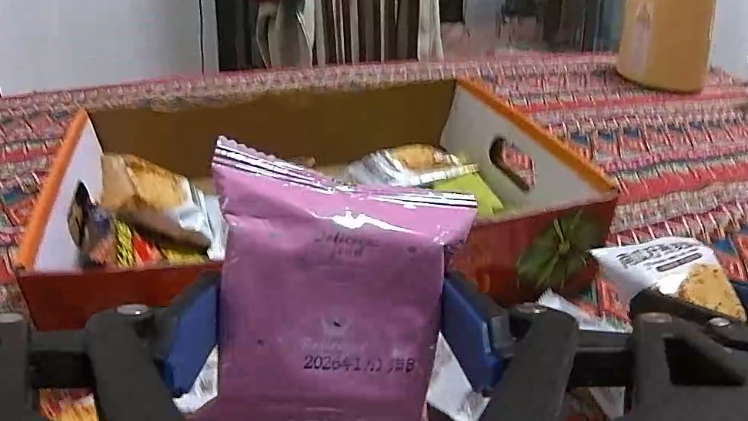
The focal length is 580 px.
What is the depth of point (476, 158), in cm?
46.5
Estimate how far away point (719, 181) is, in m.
0.457
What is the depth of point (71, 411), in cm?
22.8
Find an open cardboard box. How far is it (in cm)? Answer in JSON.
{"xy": [535, 237], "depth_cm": 29.6}
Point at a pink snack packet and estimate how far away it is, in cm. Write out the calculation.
Pixel: (335, 291)
Edges: (220, 293), (435, 340)
Apparent size = √((435 - 220)² + (340 - 293)²) = 220 px
Real size ≈ 5.5 cm
Distance from the camera = focal length × real size / apparent size = 580 × 5.5 / 220 = 14.5 cm
